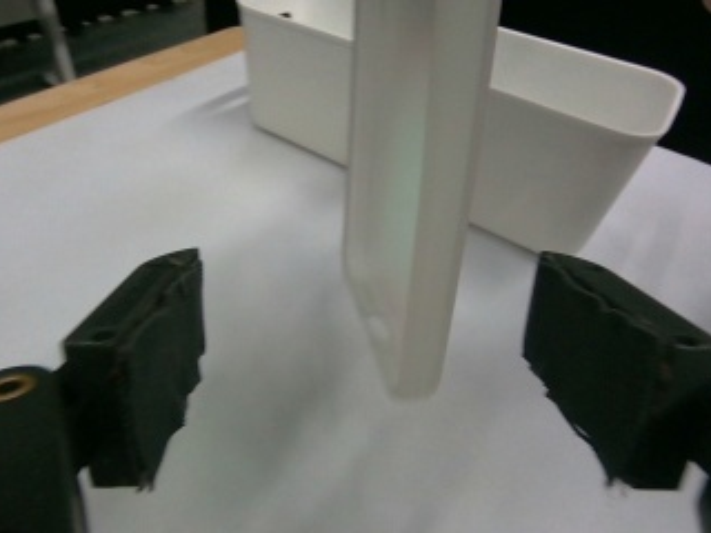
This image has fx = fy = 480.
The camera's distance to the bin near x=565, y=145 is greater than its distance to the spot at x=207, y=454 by 6 centimetres.
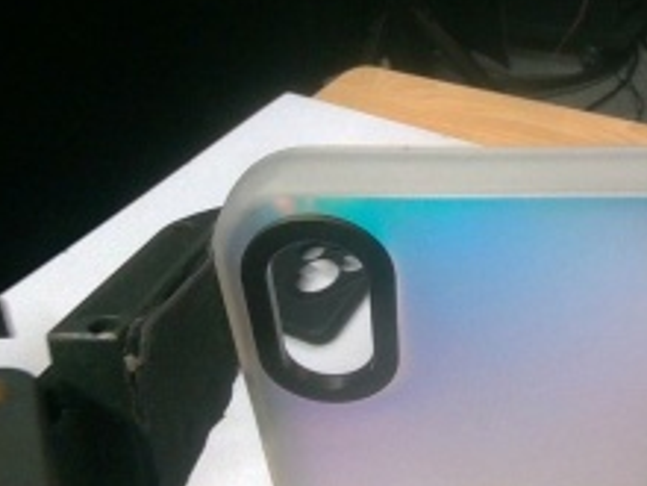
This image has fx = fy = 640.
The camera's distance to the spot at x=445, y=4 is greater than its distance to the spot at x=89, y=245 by 93 centimetres.
